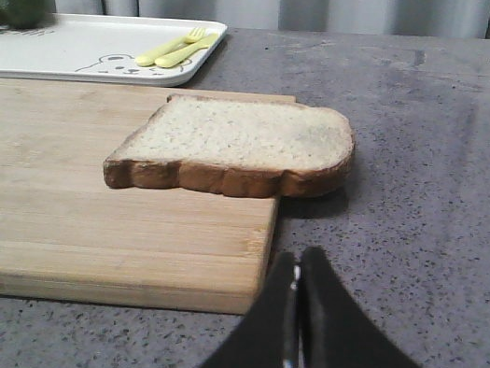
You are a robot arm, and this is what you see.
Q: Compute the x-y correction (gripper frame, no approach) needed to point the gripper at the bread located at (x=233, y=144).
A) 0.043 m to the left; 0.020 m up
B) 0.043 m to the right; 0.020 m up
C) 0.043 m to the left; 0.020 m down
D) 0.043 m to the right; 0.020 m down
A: C)
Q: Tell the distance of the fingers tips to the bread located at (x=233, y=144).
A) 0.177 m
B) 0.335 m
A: A)
